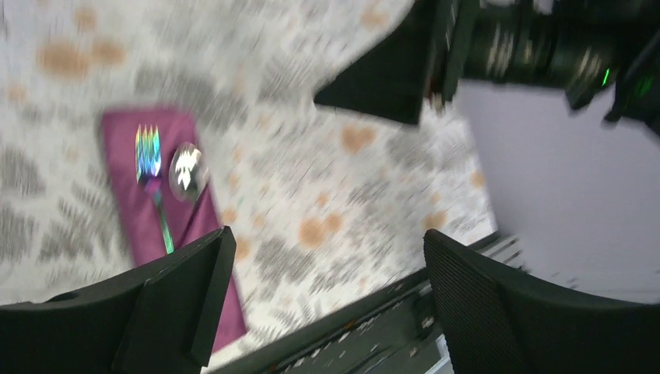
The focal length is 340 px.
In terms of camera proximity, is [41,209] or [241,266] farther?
[241,266]

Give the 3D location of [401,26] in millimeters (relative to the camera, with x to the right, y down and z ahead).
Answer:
(43, -101, 205)

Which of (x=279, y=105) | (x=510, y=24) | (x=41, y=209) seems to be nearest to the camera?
(x=510, y=24)

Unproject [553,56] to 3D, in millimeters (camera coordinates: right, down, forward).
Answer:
(150, -91, 224)

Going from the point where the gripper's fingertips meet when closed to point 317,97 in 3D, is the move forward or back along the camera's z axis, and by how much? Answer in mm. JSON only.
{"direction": "forward", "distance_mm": 93}

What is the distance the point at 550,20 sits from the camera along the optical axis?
22.3 centimetres

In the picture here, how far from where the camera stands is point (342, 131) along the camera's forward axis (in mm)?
530

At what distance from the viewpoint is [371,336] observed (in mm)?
479

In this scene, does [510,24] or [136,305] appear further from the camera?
[510,24]

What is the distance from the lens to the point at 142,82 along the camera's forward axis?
363mm

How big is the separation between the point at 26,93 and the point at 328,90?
0.28 m

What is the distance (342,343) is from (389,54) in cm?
37.4

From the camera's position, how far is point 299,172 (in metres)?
0.46

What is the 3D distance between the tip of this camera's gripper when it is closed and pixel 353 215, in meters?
0.36

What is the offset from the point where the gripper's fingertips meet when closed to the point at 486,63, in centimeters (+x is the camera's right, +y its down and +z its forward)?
(11.1, -10.8, 8.3)

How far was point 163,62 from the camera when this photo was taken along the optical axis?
1.250 ft

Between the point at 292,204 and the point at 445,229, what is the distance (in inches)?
13.30

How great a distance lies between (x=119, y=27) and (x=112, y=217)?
20.8 centimetres

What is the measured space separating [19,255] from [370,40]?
0.58m

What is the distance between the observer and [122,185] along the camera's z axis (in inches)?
12.61

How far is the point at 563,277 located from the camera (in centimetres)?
74.0

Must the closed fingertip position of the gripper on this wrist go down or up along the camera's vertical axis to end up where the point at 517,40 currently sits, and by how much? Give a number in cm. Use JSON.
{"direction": "up", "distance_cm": 12.1}

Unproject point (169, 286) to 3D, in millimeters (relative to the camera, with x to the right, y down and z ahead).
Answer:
(-45, 26, 91)

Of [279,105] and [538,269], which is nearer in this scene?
[279,105]

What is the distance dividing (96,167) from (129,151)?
33 mm

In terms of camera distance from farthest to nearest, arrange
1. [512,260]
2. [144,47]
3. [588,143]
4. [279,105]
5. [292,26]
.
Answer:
[512,260], [588,143], [292,26], [279,105], [144,47]

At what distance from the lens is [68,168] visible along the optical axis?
0.31 m
